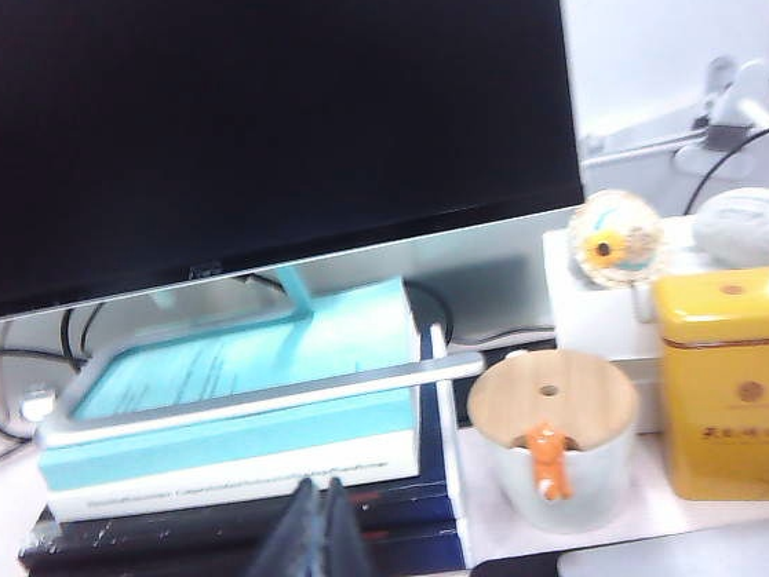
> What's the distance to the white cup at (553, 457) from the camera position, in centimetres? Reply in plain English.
The z-distance from the camera to the white cup at (553, 457) is 34.3 centimetres.
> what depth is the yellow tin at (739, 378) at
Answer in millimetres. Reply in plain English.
The yellow tin at (739, 378) appears at a camera distance of 360 millimetres.
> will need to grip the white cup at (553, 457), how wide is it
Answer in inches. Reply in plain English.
The white cup at (553, 457) measures 3.3 inches across.
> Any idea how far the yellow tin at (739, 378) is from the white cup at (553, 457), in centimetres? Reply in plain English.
The distance of the yellow tin at (739, 378) from the white cup at (553, 457) is about 11.9 centimetres.
